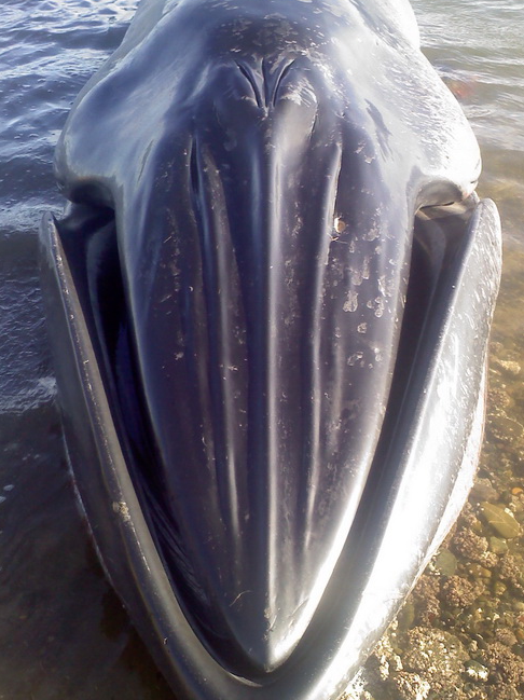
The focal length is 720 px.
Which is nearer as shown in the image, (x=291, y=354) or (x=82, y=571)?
(x=291, y=354)

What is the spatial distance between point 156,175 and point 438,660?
2.06 m

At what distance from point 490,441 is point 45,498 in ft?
6.89

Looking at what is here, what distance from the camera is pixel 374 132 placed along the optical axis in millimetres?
2907

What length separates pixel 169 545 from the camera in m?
2.25

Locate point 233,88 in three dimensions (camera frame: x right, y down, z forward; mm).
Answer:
(-110, -1007, 2840)

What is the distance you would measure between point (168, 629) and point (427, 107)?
100.0 inches

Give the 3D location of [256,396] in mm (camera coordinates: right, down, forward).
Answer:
(-19, 147, 2273)

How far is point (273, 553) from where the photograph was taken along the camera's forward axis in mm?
2109

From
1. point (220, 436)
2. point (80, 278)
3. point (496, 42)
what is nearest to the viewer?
point (220, 436)

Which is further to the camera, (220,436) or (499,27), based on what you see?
(499,27)

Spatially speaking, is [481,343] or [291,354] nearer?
[291,354]

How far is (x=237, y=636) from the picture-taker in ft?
6.79

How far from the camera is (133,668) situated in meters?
2.52

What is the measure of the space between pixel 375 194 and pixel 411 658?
1701 mm

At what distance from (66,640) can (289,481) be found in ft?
3.75

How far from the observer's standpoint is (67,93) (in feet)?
24.8

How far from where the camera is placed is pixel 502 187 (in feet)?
19.2

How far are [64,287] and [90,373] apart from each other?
0.42m

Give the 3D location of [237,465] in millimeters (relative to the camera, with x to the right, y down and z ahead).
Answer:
(-75, 356, 2218)

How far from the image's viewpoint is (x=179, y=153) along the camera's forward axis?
2.76 m

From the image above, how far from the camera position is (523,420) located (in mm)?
3613

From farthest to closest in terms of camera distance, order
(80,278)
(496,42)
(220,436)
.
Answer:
(496,42) → (80,278) → (220,436)
